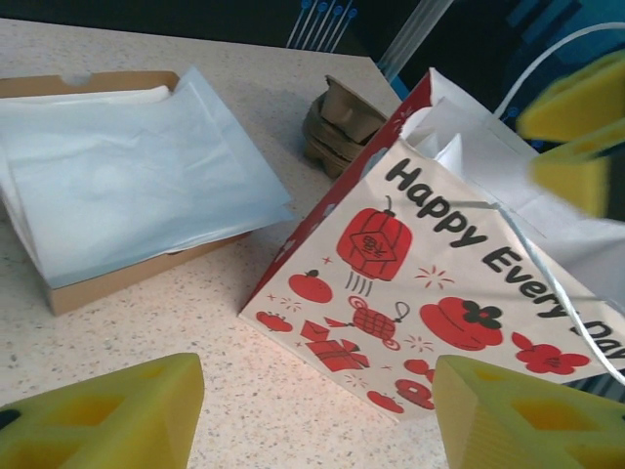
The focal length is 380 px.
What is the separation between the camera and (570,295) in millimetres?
212

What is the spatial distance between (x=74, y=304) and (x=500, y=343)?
13.08 inches

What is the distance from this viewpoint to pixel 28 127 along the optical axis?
35.0 centimetres

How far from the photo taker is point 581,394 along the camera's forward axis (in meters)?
0.069

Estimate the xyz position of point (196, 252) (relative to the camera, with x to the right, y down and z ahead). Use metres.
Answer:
(-0.118, 0.019, 0.386)

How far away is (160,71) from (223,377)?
34.7 cm

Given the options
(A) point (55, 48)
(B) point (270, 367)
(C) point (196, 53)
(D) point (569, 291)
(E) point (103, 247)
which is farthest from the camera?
(C) point (196, 53)

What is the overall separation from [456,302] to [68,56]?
1.704 feet

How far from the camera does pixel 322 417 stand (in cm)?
37.5

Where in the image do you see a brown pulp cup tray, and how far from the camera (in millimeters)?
[341, 117], 471 millimeters

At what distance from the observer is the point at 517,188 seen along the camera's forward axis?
12.02 inches

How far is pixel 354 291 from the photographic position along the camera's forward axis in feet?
0.956

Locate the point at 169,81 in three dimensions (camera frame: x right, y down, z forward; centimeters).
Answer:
(-17.0, -18.1, 44.9)

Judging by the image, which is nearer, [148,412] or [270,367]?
[148,412]

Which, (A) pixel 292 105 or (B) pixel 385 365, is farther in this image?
(A) pixel 292 105

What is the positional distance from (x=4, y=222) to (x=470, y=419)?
401 millimetres

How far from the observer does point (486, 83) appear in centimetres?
72.6

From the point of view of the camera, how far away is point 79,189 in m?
0.343
